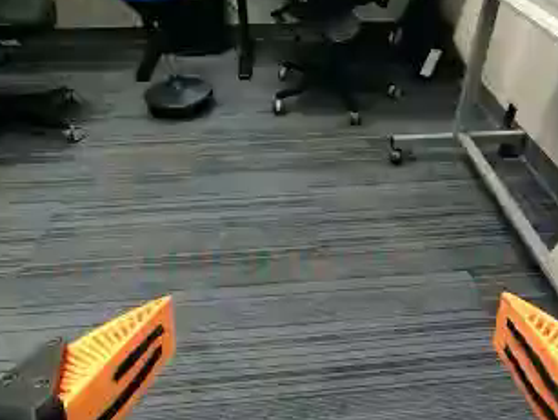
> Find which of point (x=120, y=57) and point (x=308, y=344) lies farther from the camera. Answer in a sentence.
Between point (x=120, y=57) and point (x=308, y=344), the more distant from the lens is point (x=120, y=57).
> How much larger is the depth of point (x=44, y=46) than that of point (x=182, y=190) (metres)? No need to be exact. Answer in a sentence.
Compared with point (x=182, y=190), point (x=44, y=46) is farther from the lens by 1.2 meters.
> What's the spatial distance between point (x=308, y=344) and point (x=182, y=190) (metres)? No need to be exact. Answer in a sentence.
The distance from point (x=308, y=344) to point (x=182, y=190) is 0.8 meters.
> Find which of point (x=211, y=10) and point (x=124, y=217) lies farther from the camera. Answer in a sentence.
Measured from the camera, the farther of point (x=211, y=10) and point (x=124, y=217) is point (x=211, y=10).
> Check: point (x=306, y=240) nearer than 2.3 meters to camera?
yes
